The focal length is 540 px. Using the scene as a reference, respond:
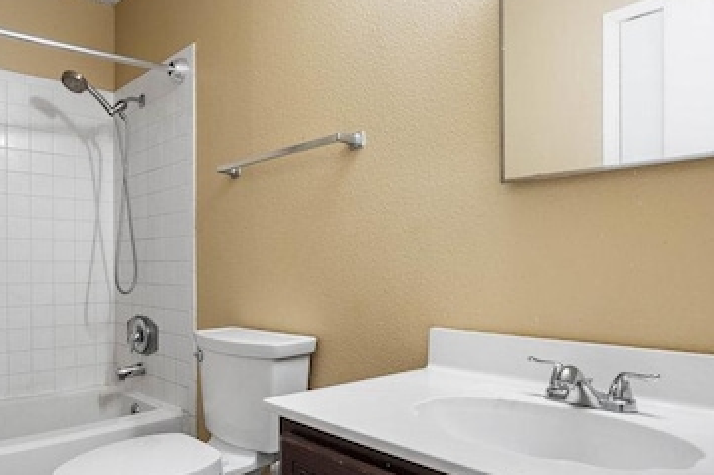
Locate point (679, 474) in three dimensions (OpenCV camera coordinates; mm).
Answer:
(392, 299, 740)

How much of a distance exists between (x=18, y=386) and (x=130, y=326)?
581 millimetres

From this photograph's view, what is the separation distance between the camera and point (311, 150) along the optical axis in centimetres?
169

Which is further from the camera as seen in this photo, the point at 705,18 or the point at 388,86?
the point at 388,86

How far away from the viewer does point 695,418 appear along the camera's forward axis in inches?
39.1

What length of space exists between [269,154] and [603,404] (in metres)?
1.14

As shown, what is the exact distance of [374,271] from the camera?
1519mm

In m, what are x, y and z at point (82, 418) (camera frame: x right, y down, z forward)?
(-1.34, 0.88, 2.38)

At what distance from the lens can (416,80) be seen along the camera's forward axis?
1460 millimetres

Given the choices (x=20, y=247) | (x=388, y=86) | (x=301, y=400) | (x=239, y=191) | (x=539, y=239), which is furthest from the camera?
(x=20, y=247)

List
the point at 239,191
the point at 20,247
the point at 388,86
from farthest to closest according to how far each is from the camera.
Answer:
the point at 20,247
the point at 239,191
the point at 388,86

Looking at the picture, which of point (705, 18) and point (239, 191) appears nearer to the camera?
point (705, 18)

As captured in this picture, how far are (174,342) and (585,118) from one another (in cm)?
176

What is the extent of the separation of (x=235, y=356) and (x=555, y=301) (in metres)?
0.90

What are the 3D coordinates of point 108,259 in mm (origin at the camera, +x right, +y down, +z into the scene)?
(-1305, 112, 2629)

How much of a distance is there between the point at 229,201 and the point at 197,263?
33 cm

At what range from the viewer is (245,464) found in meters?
1.54

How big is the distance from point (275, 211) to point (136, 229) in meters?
1.08

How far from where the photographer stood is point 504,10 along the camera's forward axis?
1314 millimetres

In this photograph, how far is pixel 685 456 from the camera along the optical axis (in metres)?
0.89

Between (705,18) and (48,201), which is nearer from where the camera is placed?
(705,18)

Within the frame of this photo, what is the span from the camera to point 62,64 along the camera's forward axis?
253 centimetres

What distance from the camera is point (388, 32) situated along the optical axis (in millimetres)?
1527
